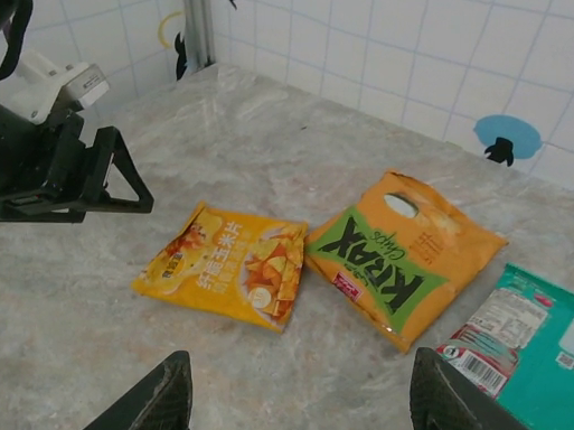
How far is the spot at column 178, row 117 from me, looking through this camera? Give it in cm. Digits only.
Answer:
67.7
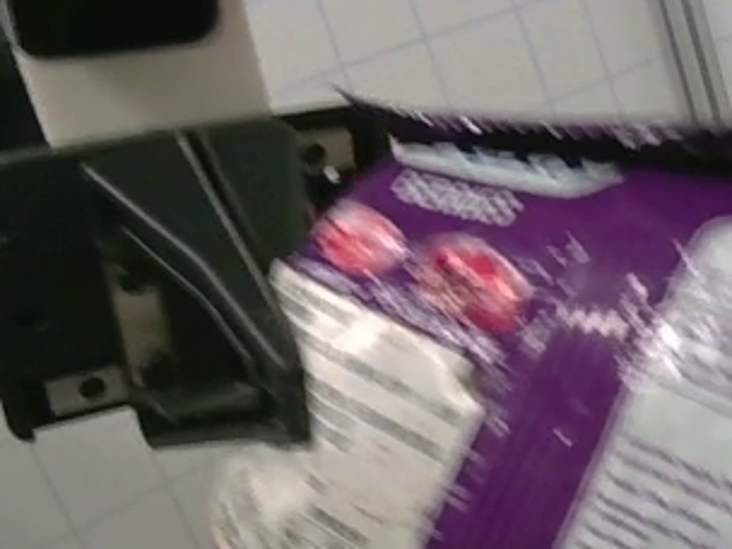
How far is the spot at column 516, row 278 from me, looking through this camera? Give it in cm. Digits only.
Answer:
12.7
